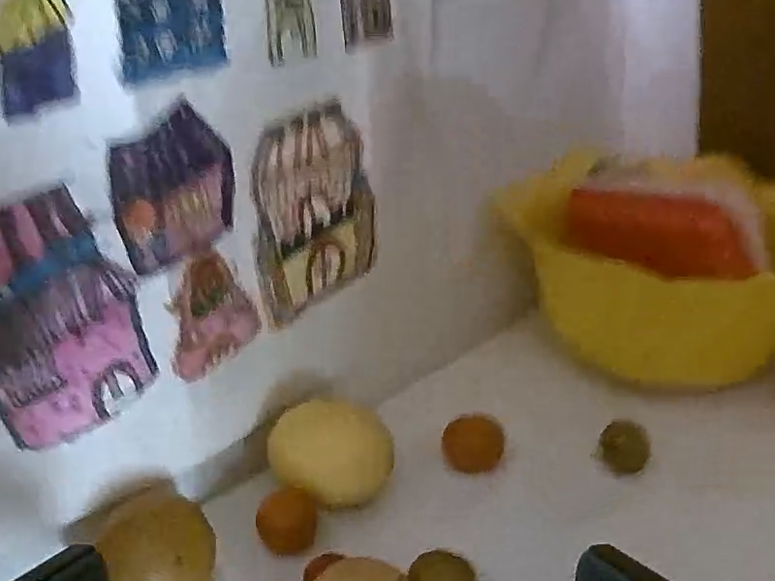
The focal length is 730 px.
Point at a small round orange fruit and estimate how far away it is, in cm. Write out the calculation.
Location: (287, 515)
Edges: (286, 487), (286, 555)
Apparent size = 555 - 487 = 68 px
Physical size: about 3.3 cm
Distance from the camera = focal length * physical size / apparent size = 730 * 3.3 / 68 = 35.4 cm
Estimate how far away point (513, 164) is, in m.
0.461
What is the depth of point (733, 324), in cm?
35.0
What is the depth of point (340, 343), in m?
0.402
